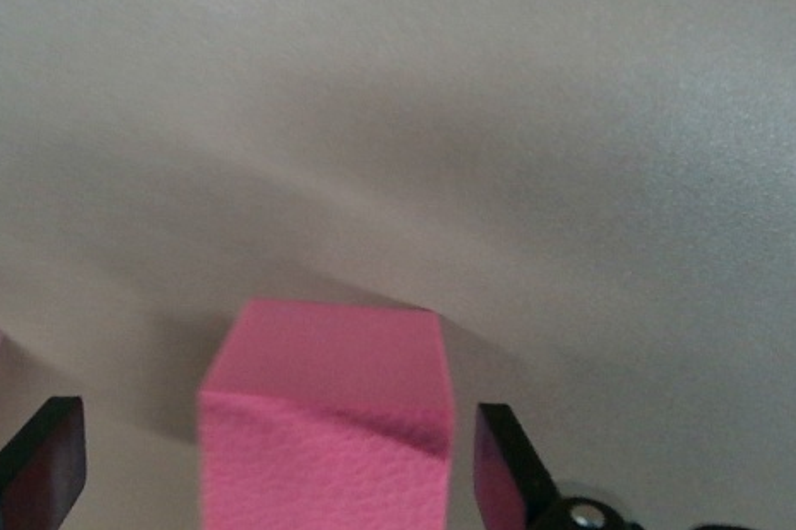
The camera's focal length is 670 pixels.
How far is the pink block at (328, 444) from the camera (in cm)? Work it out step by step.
Physical span ≈ 5.7 cm
Edge pixels: (201, 444), (451, 444)
Span in the image = 451 − 201 = 250 px
Distance = focal length × physical span ÷ span in the image = 670 × 5.7 ÷ 250 = 15.3 cm
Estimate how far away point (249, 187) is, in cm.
20.3
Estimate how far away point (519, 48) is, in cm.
18.7
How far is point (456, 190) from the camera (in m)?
0.20
